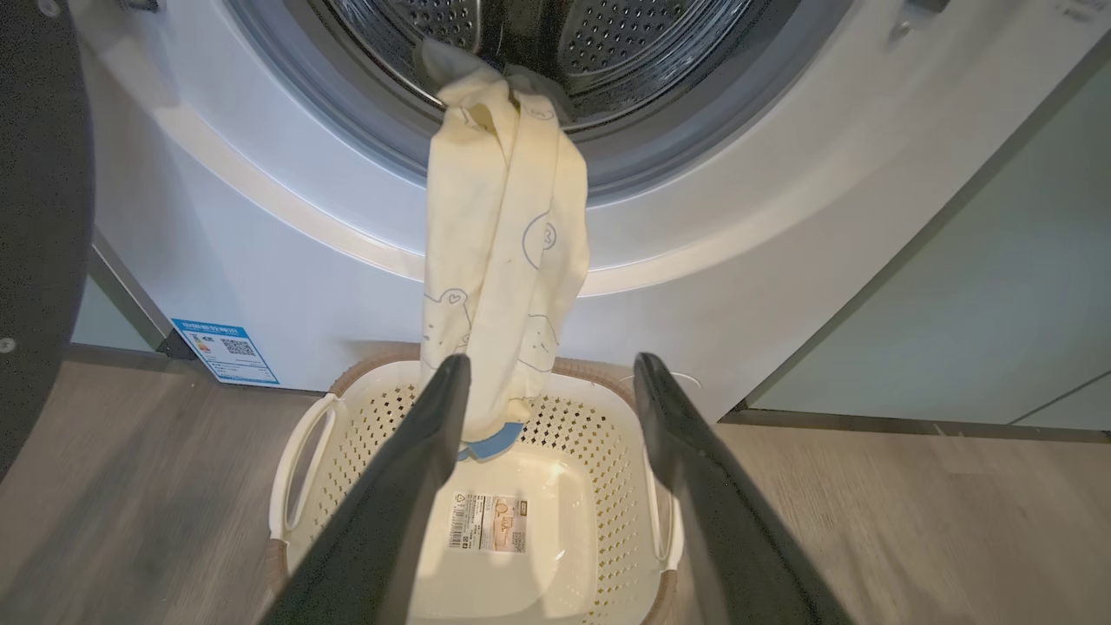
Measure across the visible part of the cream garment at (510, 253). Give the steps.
Actual size ≈ 11.2 cm
Opposite edges: (427, 250), (588, 257)
Apparent size = sqrt((588 - 427)^2 + (257 - 250)^2) = 161 px
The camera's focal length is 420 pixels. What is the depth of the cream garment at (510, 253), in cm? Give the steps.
Distance = focal length * actual size / apparent size = 420 * 11.2 / 161 = 29.2 cm
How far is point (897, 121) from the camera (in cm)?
23.9
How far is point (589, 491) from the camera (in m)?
0.480
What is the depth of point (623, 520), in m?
0.400
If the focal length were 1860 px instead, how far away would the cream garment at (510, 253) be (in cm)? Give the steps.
Distance = focal length * actual size / apparent size = 1860 * 11.2 / 161 = 129.4 cm
